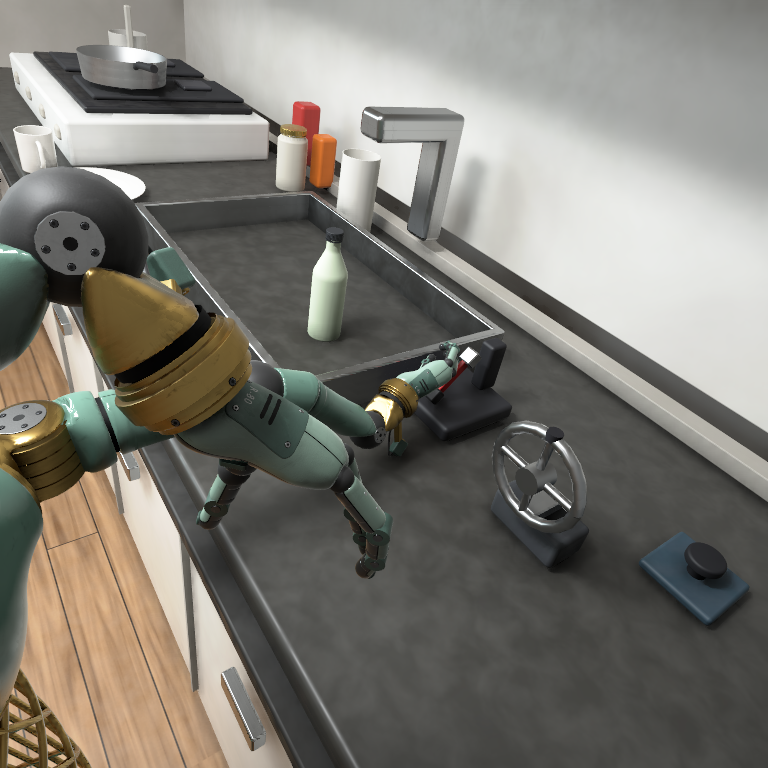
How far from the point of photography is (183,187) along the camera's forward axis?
5.531 feet

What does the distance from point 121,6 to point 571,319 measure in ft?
9.241

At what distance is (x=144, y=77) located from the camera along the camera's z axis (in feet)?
5.815

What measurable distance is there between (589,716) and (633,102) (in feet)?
3.458

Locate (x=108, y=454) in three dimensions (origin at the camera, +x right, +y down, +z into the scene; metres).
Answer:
(-0.273, 0.070, 0.574)

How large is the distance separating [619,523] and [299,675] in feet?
1.715

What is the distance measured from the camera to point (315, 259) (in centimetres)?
144.0

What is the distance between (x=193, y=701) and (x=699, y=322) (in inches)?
56.69

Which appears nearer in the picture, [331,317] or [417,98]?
[331,317]

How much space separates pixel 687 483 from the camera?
97.5cm

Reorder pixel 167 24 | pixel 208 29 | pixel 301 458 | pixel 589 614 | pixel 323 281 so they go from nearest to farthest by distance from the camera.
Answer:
pixel 301 458
pixel 589 614
pixel 323 281
pixel 208 29
pixel 167 24

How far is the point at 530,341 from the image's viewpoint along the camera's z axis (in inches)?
50.33

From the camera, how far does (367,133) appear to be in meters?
1.224

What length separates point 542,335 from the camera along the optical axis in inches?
49.80

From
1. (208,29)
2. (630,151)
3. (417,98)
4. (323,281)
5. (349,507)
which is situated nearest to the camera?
(349,507)

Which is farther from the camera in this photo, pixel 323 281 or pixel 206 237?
pixel 206 237

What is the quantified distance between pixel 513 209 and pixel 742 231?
53.1 centimetres

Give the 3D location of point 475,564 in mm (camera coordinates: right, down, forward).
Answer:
(122, 241, 774)

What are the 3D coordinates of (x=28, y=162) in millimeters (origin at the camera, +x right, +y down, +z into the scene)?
(-963, -600, 1571)

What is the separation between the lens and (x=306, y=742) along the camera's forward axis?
1.991ft

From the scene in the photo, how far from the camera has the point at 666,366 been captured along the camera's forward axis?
1187mm

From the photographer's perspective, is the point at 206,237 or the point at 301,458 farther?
the point at 206,237

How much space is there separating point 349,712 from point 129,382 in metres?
0.492
